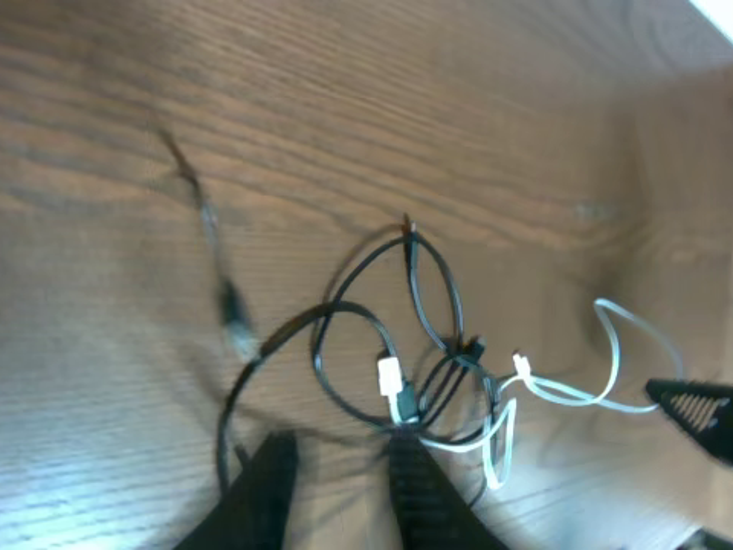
- From this vantage point, how far off is the spot at column 156, row 448, in meters? Just the number.
= 0.255
- Less than 0.7 m between the lens and the spot at column 315, row 446? Return a boolean.
= True
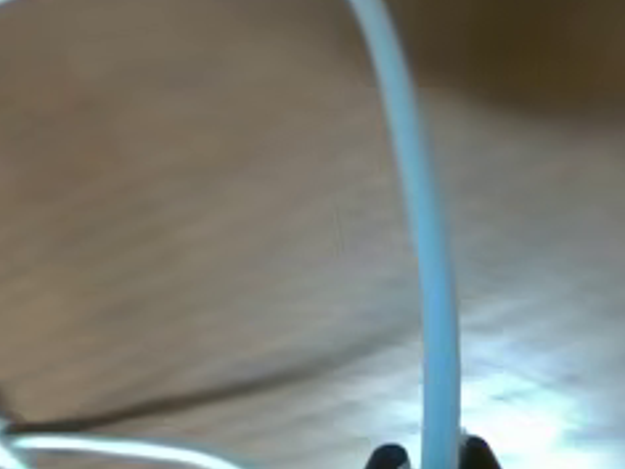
- From this vantage point, how far off is the spot at column 117, row 401, in meters? Just the number.
= 0.186
- Less than 0.09 m between the lens and the spot at column 398, row 414? Return a boolean.
= False
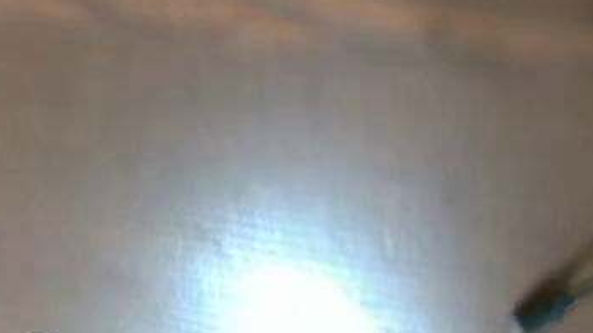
- From this vantage point, how far off is the black plug near column 539, row 318, in meters? Just the number.
= 0.218
- Less than 0.52 m between the lens and the spot at column 310, row 0? Return a boolean.
= True
